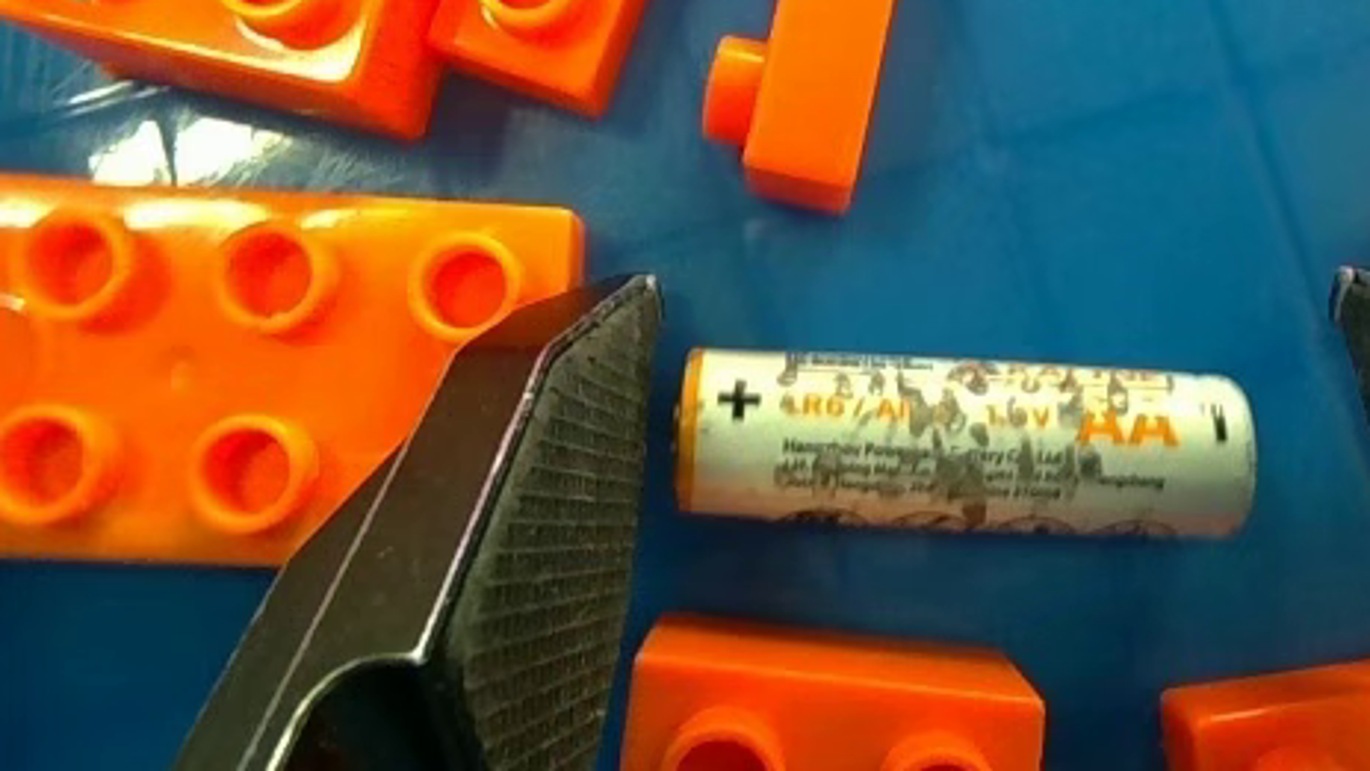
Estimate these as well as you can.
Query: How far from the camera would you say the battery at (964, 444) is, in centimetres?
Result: 9.8 cm.
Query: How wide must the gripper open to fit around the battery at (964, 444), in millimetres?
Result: 15 mm.
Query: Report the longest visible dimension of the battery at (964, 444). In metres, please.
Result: 0.049 m.
